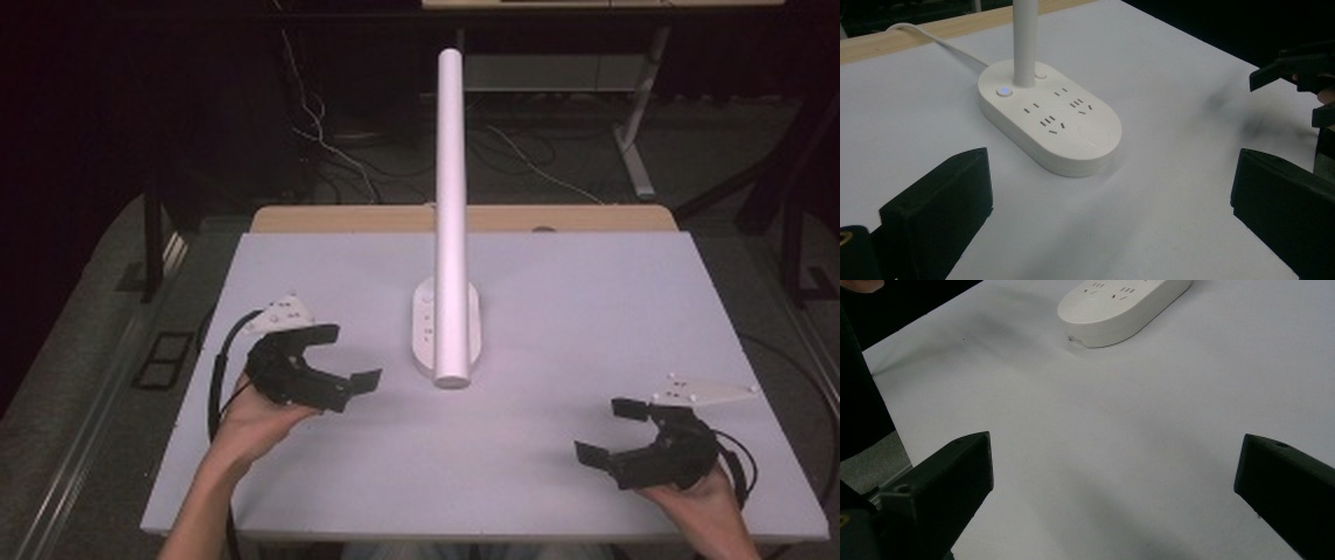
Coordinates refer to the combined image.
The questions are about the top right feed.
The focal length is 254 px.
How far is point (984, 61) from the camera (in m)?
0.324
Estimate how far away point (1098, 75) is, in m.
0.382
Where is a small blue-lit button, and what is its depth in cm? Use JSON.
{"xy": [1003, 91], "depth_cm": 26.8}
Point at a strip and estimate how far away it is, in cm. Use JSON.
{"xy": [1049, 119], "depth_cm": 25.8}
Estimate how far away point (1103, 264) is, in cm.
20.5
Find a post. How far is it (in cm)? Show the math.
Location: (1025, 41)
Opposite edges: (1014, 43), (1035, 43)
Size in pixels = 1035 - 1014 = 21 px
Actual size ~ 2.0 cm
Depth = focal length * actual size / size in pixels = 254 * 2.0 / 21 = 24.2 cm
